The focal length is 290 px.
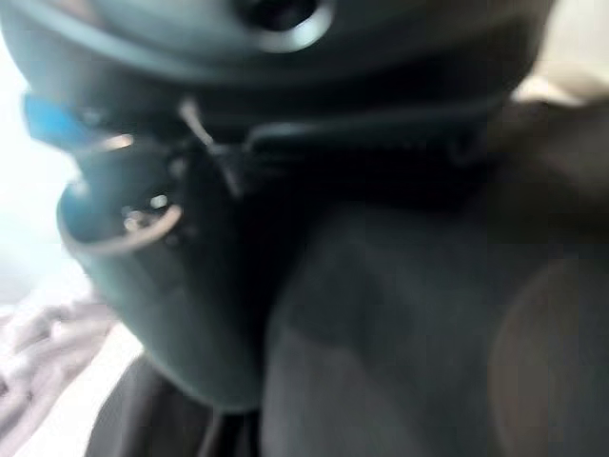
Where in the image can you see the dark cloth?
[410, 334]

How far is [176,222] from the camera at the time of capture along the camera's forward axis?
0.216 feet

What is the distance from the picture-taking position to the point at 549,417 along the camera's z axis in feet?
0.299

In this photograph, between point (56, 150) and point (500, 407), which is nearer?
point (56, 150)

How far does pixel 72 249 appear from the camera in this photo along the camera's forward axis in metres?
0.063

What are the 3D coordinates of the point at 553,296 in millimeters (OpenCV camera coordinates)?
(101, 24, 116)

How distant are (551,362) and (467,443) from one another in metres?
0.042

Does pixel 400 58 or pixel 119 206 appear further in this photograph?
pixel 400 58

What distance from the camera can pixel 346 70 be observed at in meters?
0.098

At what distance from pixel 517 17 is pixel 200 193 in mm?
119

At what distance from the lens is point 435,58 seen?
0.101m

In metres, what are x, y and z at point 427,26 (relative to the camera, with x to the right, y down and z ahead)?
(0.040, -0.068, 0.093)

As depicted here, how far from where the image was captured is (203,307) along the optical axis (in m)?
0.078

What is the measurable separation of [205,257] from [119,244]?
0.061 ft

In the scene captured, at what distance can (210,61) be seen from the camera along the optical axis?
9.1cm

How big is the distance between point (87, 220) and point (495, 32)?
0.136m

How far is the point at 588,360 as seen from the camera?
0.311 feet

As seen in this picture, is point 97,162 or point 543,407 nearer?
point 97,162
